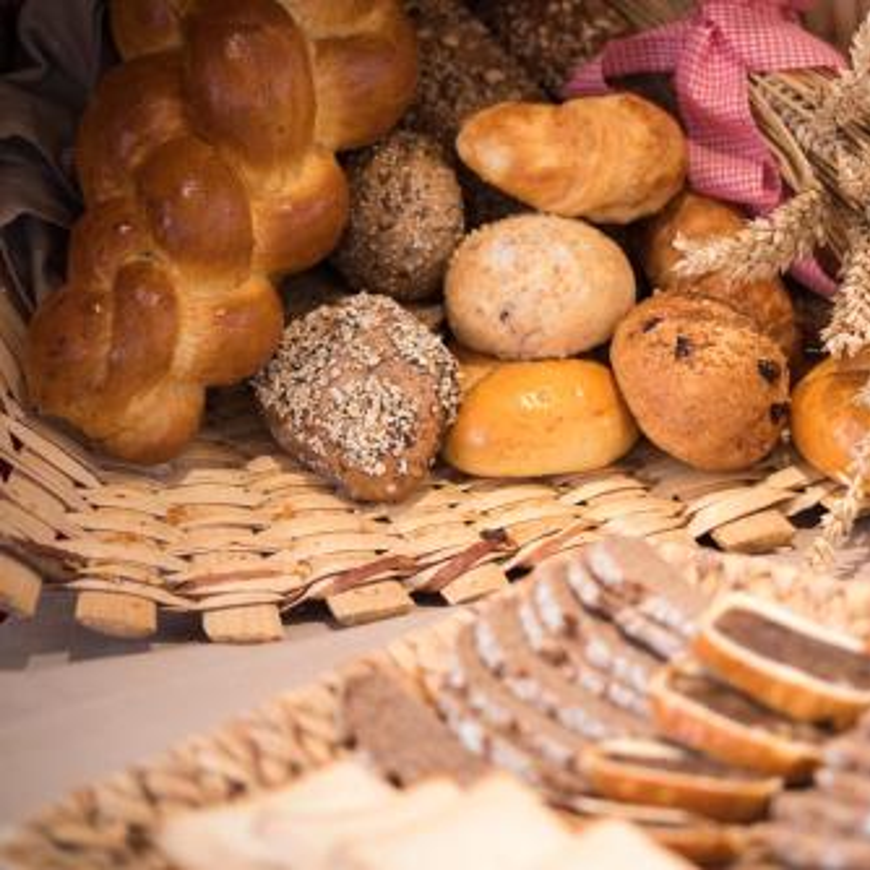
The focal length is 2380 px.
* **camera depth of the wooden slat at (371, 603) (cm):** 101.3
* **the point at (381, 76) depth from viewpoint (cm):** 111.3
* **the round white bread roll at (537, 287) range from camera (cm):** 111.2
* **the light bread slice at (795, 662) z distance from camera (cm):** 82.4
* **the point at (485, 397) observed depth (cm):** 110.8
